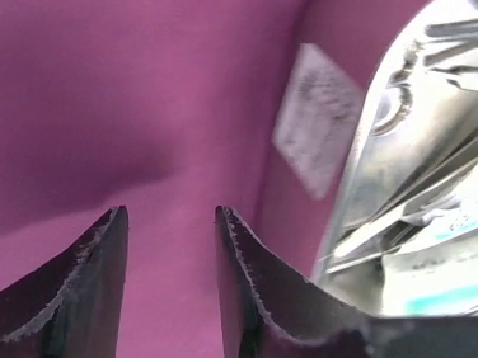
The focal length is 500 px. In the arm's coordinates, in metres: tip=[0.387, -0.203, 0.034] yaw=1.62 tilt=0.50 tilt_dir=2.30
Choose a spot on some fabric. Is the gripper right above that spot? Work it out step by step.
Fabric: at (43, 14)
Where the gripper would land: (156, 183)
Offset right in the image: about -0.027 m
Offset up in the image: about 0.059 m
Image right, in the arm's axes = (cos(yaw), sin(yaw)) = (cos(1.62), sin(1.62)) = (-0.049, 0.999)
Image up, in the arm's axes = (-sin(yaw), cos(yaw)) = (-0.999, -0.049)
Move = offset right * image right + offset up * image up = -0.027 * (-0.049, 0.999) + 0.059 * (-0.999, -0.049) = (-0.058, -0.030) m
New position = tip + move = (0.387, -0.203) + (-0.058, -0.030) = (0.329, -0.233) m
Length of the move = sqrt((-0.058)^2 + (-0.030)^2) = 0.065 m
Lined up (within 0.02 m)? 0.065 >= 0.02, so no
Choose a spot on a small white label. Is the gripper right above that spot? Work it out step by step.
Small white label: at (320, 107)
Where the gripper would land: (156, 183)
Offset right in the image: about 0.044 m
Offset up in the image: about 0.030 m
Image right, in the arm's axes = (cos(yaw), sin(yaw)) = (cos(1.62), sin(1.62)) = (-0.049, 0.999)
Image up, in the arm's axes = (-sin(yaw), cos(yaw)) = (-0.999, -0.049)
Move = offset right * image right + offset up * image up = 0.044 * (-0.049, 0.999) + 0.030 * (-0.999, -0.049) = (-0.032, 0.042) m
New position = tip + move = (0.387, -0.203) + (-0.032, 0.042) = (0.355, -0.161) m
Length of the move = sqrt((-0.032)^2 + 0.042^2) = 0.053 m
Lined up (within 0.02 m)? 0.053 >= 0.02, so no
